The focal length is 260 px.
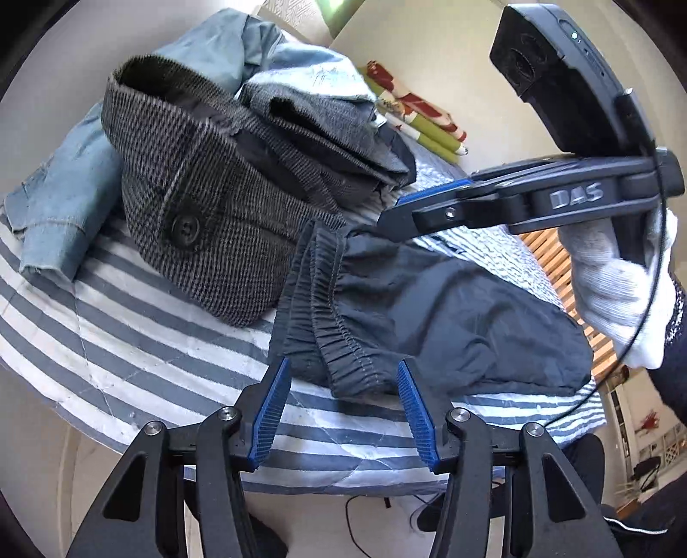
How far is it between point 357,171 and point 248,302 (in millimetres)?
162

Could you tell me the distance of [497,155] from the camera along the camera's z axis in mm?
1517

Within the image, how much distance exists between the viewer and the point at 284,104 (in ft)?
0.479

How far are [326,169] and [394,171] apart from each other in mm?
116

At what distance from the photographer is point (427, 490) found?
14.7cm

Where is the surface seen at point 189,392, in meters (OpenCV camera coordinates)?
(-0.084, 0.054, 0.115)

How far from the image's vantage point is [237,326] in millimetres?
159

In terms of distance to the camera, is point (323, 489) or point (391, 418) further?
point (391, 418)

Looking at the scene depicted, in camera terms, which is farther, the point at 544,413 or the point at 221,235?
the point at 544,413

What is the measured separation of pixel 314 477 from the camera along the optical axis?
11.4 cm

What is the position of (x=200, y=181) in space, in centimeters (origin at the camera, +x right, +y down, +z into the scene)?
(-6.9, -5.2, 10.2)

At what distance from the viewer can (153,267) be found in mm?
107

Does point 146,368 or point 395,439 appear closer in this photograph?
point 146,368

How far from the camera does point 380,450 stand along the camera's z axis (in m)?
0.146

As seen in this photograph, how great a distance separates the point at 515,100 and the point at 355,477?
220.1cm

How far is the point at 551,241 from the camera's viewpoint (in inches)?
40.36

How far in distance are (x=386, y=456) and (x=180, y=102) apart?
0.273 metres

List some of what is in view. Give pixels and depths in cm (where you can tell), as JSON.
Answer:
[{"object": "dark navy pants", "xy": [451, 309]}, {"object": "light blue denim jacket", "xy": [65, 193]}, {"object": "bed", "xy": [129, 339], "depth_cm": 11.0}, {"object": "grey houndstooth wool coat", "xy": [206, 206], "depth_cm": 11.3}]
